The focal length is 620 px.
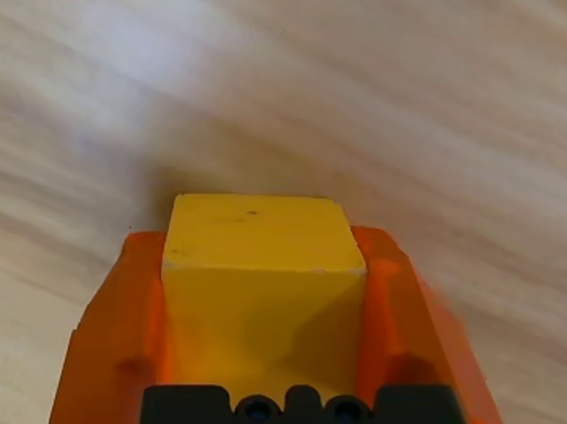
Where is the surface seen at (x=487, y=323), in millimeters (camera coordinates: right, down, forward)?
(55, 31, 173)

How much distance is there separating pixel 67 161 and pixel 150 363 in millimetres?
67

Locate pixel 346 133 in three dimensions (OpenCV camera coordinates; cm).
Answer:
(1.5, -1.9, 14.9)

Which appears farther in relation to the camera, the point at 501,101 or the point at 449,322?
the point at 501,101

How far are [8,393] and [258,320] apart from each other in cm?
9.4

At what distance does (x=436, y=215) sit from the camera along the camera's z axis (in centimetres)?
15.9

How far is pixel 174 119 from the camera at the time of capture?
14.4 cm

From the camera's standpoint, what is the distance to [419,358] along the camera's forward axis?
100 mm

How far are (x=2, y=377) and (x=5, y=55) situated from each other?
91mm

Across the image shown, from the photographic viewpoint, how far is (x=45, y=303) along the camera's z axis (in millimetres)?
161

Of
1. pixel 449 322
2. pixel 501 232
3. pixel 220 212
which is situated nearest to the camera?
pixel 449 322

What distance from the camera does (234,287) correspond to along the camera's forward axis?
12.0cm

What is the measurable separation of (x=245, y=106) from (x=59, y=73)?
4.3 cm

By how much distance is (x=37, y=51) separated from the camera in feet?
0.45

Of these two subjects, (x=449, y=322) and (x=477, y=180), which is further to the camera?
(x=477, y=180)

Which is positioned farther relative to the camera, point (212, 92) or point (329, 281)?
point (212, 92)

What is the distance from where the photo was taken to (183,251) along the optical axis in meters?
0.12

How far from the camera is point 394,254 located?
12.8 centimetres

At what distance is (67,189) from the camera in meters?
0.15

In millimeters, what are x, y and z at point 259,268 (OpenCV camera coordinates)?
(-5, 11, 118)

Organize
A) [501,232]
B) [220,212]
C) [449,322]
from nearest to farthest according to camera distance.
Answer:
[449,322], [220,212], [501,232]

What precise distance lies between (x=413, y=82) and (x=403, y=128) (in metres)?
0.01

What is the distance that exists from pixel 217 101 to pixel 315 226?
0.04 m
